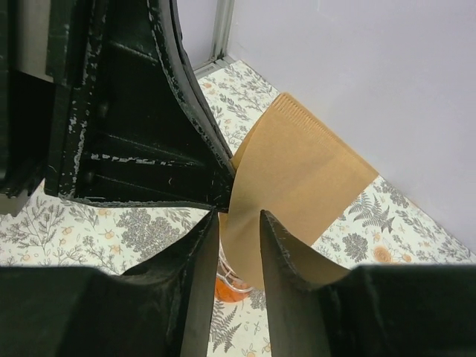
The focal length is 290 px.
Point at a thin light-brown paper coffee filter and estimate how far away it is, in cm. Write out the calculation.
Position in the image: (298, 172)
Edges: (222, 246), (331, 132)
Span in the image = √((331 − 222)² + (246 − 132)²) = 158 px
Physical span ≈ 8.3 cm
Depth = focal length × physical span / span in the image = 290 × 8.3 / 158 = 15.2 cm
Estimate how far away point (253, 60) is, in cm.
79.8
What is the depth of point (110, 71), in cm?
9.6
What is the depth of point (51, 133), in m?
0.095
